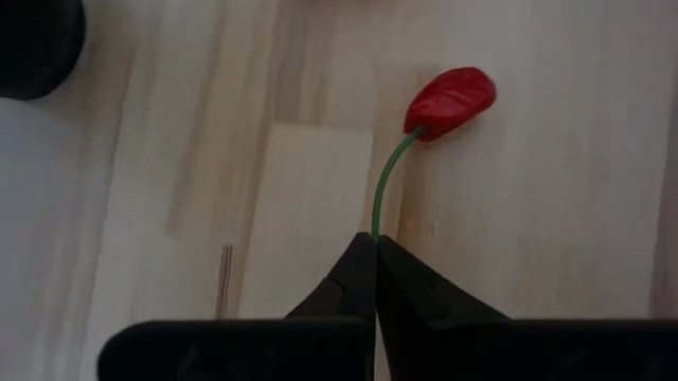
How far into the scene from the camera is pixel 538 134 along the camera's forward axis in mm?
116

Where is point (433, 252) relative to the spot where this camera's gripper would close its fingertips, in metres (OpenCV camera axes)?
(0.022, 0.002, 0.011)

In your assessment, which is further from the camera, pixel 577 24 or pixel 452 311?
pixel 577 24

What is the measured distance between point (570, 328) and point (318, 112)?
0.369 feet

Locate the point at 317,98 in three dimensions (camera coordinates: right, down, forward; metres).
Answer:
(-0.009, -0.037, 0.133)

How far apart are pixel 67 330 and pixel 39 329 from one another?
1.5 cm

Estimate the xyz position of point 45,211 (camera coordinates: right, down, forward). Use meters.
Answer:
(-0.138, 0.008, 0.158)

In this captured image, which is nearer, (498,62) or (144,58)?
(498,62)

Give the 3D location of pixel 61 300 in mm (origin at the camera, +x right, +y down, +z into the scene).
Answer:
(-126, 48, 152)

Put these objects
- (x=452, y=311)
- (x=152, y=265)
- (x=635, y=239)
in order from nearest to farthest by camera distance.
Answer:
(x=452, y=311) → (x=635, y=239) → (x=152, y=265)

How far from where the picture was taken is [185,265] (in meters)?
0.14

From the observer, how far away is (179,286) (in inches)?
5.54

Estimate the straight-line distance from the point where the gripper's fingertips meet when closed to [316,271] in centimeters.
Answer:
2.9

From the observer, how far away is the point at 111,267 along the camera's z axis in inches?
5.83

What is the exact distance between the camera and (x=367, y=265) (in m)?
0.08

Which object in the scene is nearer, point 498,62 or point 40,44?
point 498,62

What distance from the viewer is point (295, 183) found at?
0.436 ft

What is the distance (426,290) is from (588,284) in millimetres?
75

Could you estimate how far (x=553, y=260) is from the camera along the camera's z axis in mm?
112

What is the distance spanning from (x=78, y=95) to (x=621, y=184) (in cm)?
22.2

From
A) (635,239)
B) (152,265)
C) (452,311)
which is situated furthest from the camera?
(152,265)

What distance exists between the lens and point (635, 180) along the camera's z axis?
109mm

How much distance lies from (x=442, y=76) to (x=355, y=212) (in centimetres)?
5.6

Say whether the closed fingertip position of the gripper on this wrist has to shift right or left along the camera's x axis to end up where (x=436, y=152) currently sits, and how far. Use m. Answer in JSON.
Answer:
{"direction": "right", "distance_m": 0.024}

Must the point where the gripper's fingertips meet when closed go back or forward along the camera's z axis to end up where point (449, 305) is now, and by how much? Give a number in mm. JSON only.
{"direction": "back", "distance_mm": 46}

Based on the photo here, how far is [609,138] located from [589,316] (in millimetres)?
59

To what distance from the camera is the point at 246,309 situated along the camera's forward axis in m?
0.13
